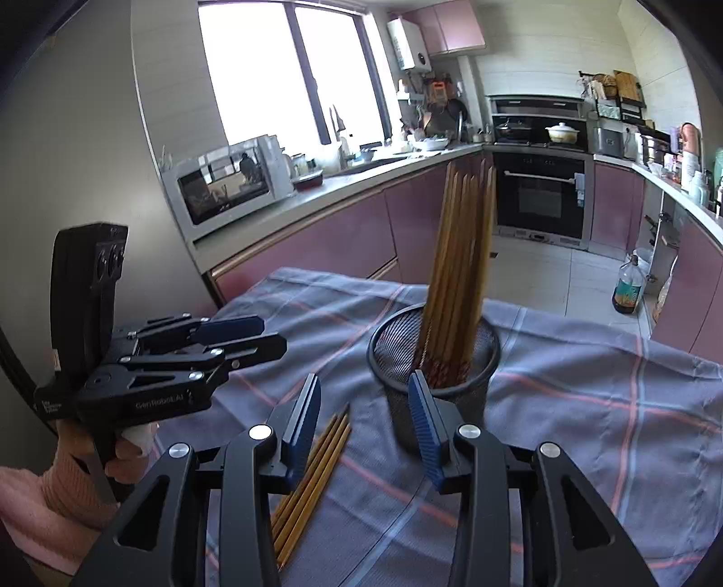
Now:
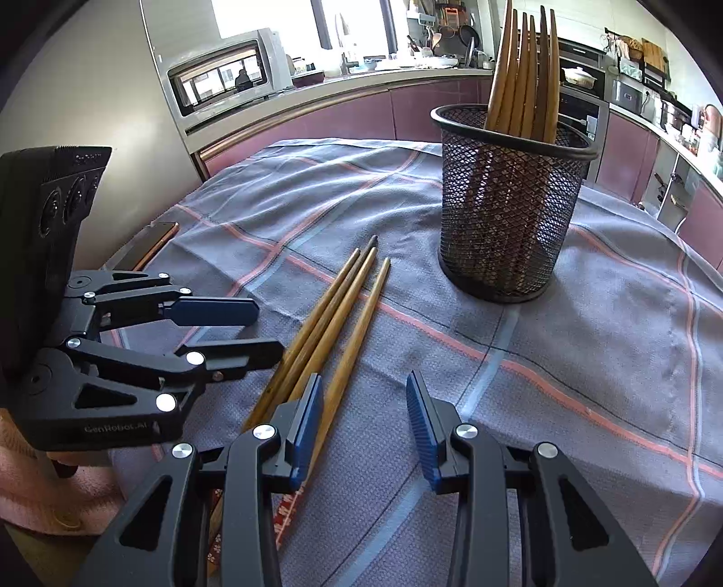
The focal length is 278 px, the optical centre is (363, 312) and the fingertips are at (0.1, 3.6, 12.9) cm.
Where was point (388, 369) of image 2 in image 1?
[347, 506]
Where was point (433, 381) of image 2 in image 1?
[374, 513]
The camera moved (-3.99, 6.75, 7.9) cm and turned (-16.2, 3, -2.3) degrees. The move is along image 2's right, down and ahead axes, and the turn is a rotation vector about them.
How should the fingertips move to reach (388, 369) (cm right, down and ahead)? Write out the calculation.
Match in image 1: (347, 506)
Lens distortion: too large to triangulate
Depth by eye ≈ 13.6 cm
Right of the camera = (x − centre x) × depth / focal length = (388 − 363) × 13.6 / 278 = 1.2 cm
Down from the camera = (y − centre y) × depth / focal length = (369 − 312) × 13.6 / 278 = 2.8 cm
From the fingertips = (right, down, depth) − fingertips = (1.2, 2.8, 13.6) − (0.1, 3.6, 12.9) = (1.1, -0.8, 0.7) cm
Would closing now pinch that exact spot? maybe
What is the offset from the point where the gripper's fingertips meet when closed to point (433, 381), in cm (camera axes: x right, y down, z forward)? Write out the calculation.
Match in image 1: (374, 513)
Lens distortion: large, but it mostly cancels out here
Without the rotation = (374, 513) rotated by (16.2, -3, 2.3) degrees = (353, 411)
Disparity in x = 353 − 433 = -80 px
Pixels from centre = 353 − 363 = -10 px
Depth = (focal length × move right − pixels from centre × move ahead) / disparity = (278 × (-3.99) − (-10) × 7.9) / (-80) = (-1109.22 − (-79)) / (-80) = -1030.22 / (-80) = 12.9 cm
Right of the camera ≈ 3.4 cm
Down from the camera ≈ 3.3 cm
From the fingertips = (right, down, depth) − fingertips = (3.4, 3.3, 12.9) − (0.1, 3.6, 12.9) = (3.3, -0.3, 0.0) cm
Would closing now pinch that exact spot? maybe
